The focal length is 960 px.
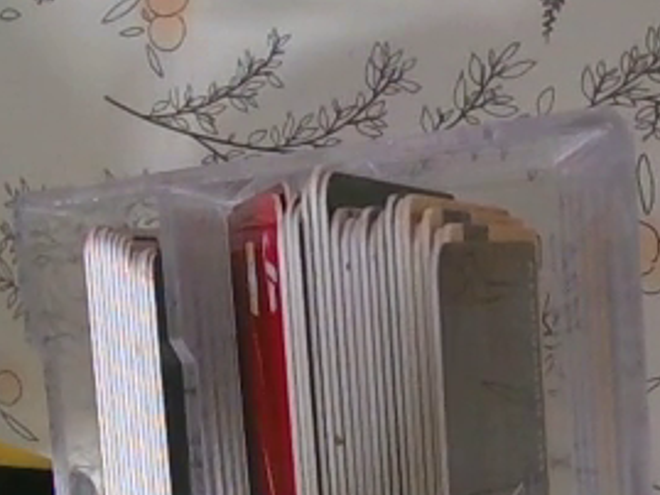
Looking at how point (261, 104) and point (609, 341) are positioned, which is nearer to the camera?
point (609, 341)

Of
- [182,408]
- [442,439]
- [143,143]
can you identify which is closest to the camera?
[442,439]

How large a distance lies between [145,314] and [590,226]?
83 millimetres

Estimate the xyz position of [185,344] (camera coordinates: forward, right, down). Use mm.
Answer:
(106, -16, 11)

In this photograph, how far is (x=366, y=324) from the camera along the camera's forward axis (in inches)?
3.41

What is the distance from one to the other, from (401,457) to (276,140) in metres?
0.110

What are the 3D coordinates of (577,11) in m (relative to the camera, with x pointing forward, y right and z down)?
(0.161, 0.042, -0.040)

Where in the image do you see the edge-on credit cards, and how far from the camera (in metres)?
(374, 415), 0.086 metres

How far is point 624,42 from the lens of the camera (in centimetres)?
15.8

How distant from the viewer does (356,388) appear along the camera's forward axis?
87mm

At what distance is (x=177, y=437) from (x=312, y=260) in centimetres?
3.0

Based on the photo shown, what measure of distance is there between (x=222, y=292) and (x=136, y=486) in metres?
0.026

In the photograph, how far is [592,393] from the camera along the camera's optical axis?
0.157m

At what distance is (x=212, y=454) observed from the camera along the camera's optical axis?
105mm

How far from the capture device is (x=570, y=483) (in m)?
0.155

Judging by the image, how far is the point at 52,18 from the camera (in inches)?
8.28

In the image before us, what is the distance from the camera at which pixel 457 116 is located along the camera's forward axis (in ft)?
0.562

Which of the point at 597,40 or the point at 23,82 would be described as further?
the point at 23,82
